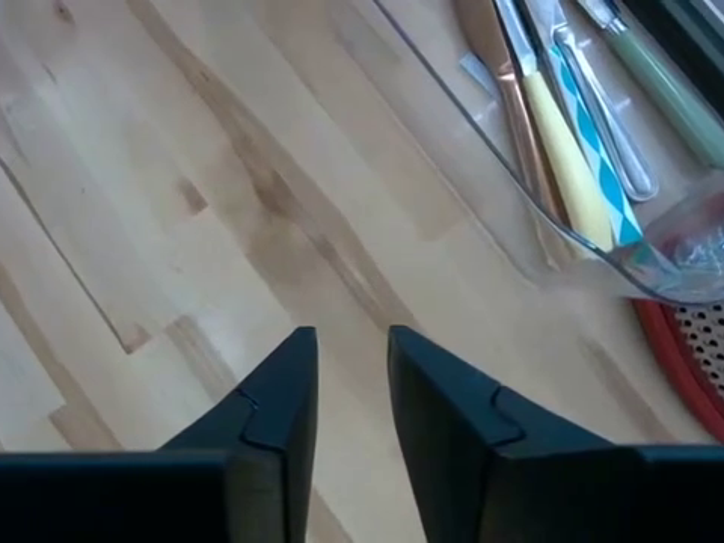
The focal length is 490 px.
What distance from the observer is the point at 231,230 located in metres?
0.279

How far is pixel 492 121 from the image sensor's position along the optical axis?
297mm

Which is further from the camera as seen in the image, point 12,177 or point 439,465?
point 12,177

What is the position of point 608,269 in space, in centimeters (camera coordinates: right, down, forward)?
(13.8, -0.1, 29.1)

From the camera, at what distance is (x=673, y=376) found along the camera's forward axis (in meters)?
0.280

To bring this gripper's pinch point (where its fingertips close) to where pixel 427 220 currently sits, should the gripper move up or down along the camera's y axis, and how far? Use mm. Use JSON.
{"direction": "up", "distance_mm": 47}

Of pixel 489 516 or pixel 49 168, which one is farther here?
pixel 49 168

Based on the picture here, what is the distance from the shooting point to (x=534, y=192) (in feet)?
0.959

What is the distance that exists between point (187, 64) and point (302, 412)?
0.277 metres

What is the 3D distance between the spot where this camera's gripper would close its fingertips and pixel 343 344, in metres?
0.170

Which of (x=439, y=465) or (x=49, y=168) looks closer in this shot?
(x=439, y=465)

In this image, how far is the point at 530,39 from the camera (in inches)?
11.68

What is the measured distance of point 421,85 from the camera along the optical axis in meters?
0.296

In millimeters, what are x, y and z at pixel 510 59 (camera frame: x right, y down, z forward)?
(86, -124, 295)

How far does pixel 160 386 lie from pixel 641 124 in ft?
1.030

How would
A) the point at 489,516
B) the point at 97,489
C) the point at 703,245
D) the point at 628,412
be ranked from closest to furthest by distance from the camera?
1. the point at 97,489
2. the point at 489,516
3. the point at 703,245
4. the point at 628,412

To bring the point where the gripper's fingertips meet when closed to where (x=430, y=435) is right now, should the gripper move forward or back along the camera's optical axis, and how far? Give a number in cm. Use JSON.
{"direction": "back", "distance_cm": 2.8}

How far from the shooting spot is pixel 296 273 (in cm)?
27.9

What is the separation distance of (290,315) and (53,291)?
138 millimetres

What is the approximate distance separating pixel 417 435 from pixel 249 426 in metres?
0.036

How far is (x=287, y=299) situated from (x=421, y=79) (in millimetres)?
153

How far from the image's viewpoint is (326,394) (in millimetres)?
274

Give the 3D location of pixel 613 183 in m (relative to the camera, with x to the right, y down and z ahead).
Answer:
(0.137, -0.048, 0.282)

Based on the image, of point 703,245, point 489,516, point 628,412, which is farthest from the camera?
point 628,412

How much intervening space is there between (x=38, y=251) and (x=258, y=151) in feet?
0.464

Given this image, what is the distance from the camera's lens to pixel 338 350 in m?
0.277

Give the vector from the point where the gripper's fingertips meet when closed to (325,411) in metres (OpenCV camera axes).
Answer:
(-0.021, 0.060, 0.163)
